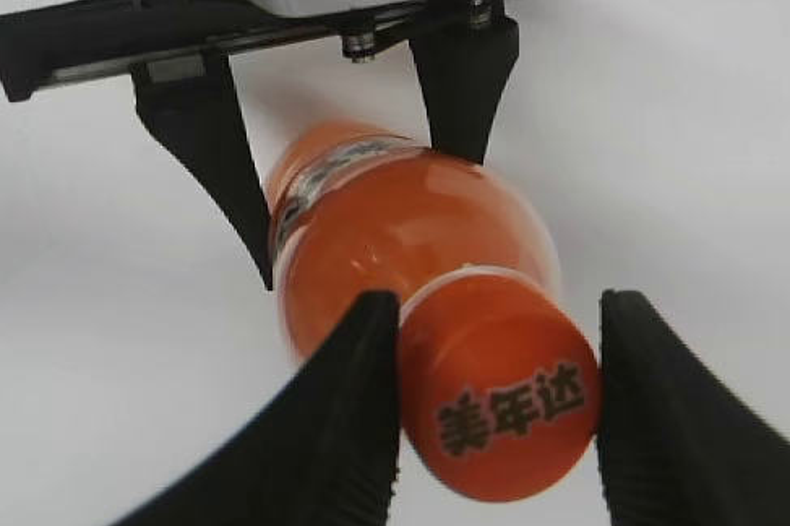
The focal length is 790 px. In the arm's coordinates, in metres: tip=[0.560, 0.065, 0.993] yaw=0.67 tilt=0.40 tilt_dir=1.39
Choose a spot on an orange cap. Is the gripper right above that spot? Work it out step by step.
Orange cap: at (500, 374)
Going straight down, the gripper lands at: (502, 356)
Error right in the image ≈ -0.004 m
Error up in the image ≈ 0.000 m
Image right, in the arm's axes = (cos(yaw), sin(yaw)) = (cos(0.67), sin(0.67)) = (0.784, 0.621)
Image up, in the arm's axes = (-sin(yaw), cos(yaw)) = (-0.621, 0.784)
Move = error right × image right + error up × image up = -0.004 × (0.784, 0.621) + 0.000 × (-0.621, 0.784) = (-0.003, -0.002) m
Target = tip + move = (0.560, 0.065) + (-0.003, -0.002) = (0.557, 0.063) m
Distance to move = √((-0.003)² + (-0.002)²) = 0.004 m
Lined up (within 0.02 m)? 0.004 < 0.02, so yes
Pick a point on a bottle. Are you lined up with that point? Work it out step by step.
Bottle: at (373, 211)
Going straight down, the gripper lands at: (502, 356)
Error right in the image ≈ -0.012 m
Error up in the image ≈ 0.014 m
Image right, in the arm's axes = (cos(yaw), sin(yaw)) = (cos(0.67), sin(0.67)) = (0.784, 0.621)
Image up, in the arm's axes = (-sin(yaw), cos(yaw)) = (-0.621, 0.784)
Move = error right × image right + error up × image up = -0.012 × (0.784, 0.621) + 0.014 × (-0.621, 0.784) = (-0.018, 0.004) m
Target = tip + move = (0.560, 0.065) + (-0.018, 0.004) = (0.542, 0.069) m
Distance to move = √((-0.018)² + 0.004²) = 0.018 m
Lined up (within 0.02 m)? 0.018 < 0.02, so yes
